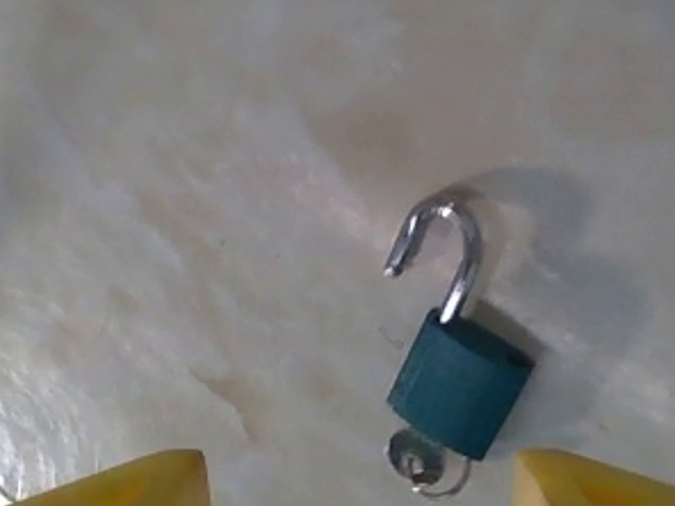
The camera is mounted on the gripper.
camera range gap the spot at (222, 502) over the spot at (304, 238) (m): 0.035
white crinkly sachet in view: False.
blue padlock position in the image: (459, 379)
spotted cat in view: False.
